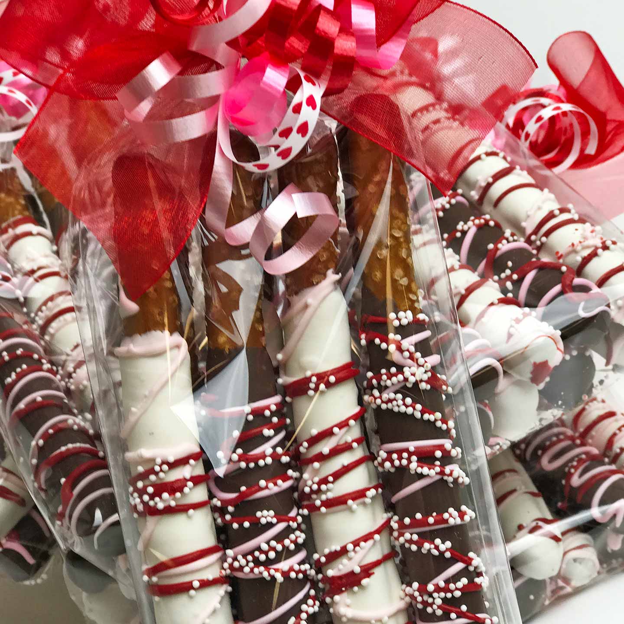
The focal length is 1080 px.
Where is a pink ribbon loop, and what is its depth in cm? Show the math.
Position in the image: (280, 219)
Edges: (260, 263), (326, 195)
Size in pixels = sqrt((326 - 260)^2 + (263 - 195)^2) = 95 px
Actual size ≈ 1.9 cm
Distance from the camera = focal length * actual size / size in pixels = 1080 * 1.9 / 95 = 21.6 cm
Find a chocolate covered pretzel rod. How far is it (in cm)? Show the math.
Position in the image: (533, 293)
Edges: (449, 197), (593, 375)
Size in pixels = sqrt((593 - 449)^2 + (375 - 197)^2) = 229 px
Actual size ≈ 5.6 cm
Distance from the camera = focal length * actual size / size in pixels = 1080 * 5.6 / 229 = 26.4 cm
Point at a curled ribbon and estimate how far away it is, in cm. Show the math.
Position in the image: (553, 127)
Edges: (515, 103), (594, 153)
Size in pixels = sqrt((594 - 515)^2 + (153 - 103)^2) = 93 px
Actual size ≈ 2.7 cm
Distance from the camera = focal length * actual size / size in pixels = 1080 * 2.7 / 93 = 31.4 cm
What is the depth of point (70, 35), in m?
0.216
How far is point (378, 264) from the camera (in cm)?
22.7
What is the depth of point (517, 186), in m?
0.287
